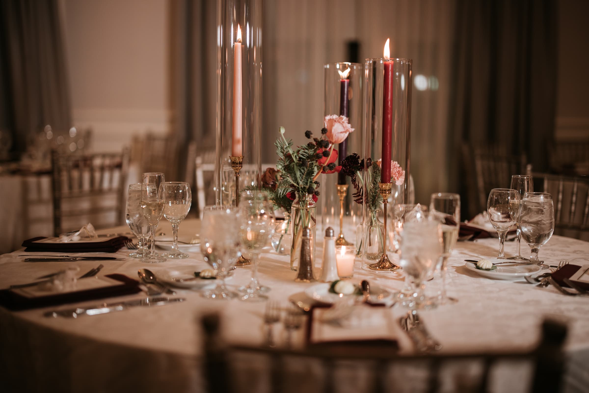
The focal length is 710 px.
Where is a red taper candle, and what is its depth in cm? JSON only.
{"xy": [387, 118], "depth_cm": 135.4}
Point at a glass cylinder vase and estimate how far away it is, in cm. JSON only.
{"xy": [385, 139], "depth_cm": 135.2}
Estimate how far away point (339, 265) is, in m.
1.32
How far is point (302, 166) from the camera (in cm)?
132.0
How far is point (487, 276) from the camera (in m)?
1.33
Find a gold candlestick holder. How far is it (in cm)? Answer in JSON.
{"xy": [236, 170], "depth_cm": 145.0}
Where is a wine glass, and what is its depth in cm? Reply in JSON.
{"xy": [449, 230], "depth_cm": 120.4}
